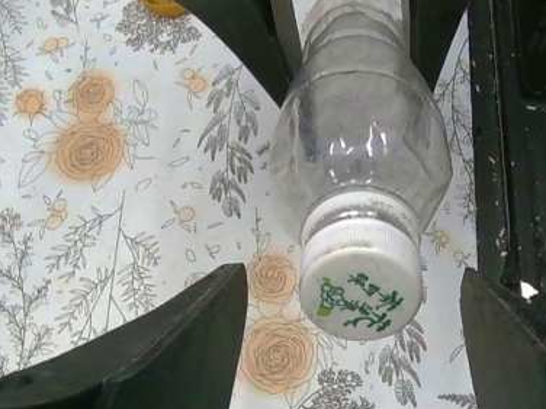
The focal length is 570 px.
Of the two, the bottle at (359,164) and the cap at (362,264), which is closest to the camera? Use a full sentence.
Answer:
Comparing the bottle at (359,164) with the cap at (362,264), the nearer to the camera is the cap.
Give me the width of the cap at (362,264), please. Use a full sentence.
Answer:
Width-wise, the cap at (362,264) comes in at 27 mm.
